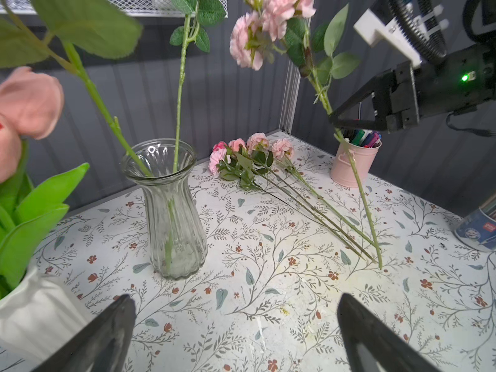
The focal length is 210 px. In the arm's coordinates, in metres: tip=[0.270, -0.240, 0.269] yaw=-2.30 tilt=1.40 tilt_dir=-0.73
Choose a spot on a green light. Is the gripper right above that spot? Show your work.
Green light: at (465, 77)
Spot straight below the gripper: below the picture
Error right in the picture ≈ 0.222 m
Error up in the picture ≈ 0.169 m
Picture right, in the arm's axes = (cos(yaw), sin(yaw)) = (cos(-2.30), sin(-2.30)) = (-0.666, -0.746)
Picture up, in the arm's axes = (-sin(yaw), cos(yaw)) = (0.746, -0.666)
Move = error right · picture right + error up · picture up = 0.222 · (-0.666, -0.746) + 0.169 · (0.746, -0.666) = (-0.022, -0.278) m
Goal = tip + move = (0.270, -0.240) + (-0.022, -0.278) = (0.248, -0.518) m
Distance to move = √((-0.022)² + (-0.278)²) = 0.279 m
Lined up (within 0.02 m)? 0.279 ≥ 0.02, so no
